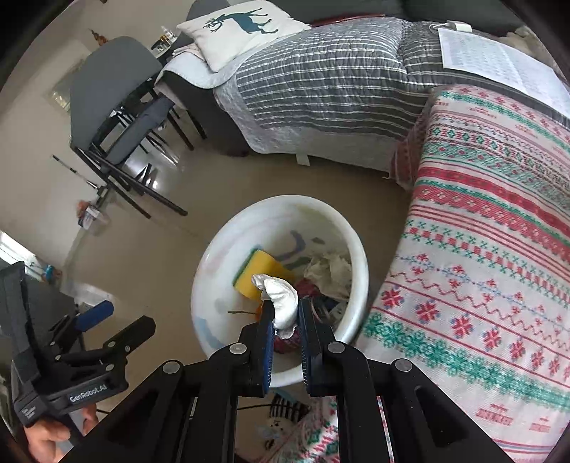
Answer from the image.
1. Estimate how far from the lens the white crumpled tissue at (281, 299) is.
roughly 0.114 metres
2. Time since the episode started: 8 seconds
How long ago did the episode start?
The episode started 8 seconds ago.
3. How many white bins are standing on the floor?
There is one white bin on the floor.
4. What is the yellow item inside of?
The white bin
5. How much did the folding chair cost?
The photo can't show what the chair cost.
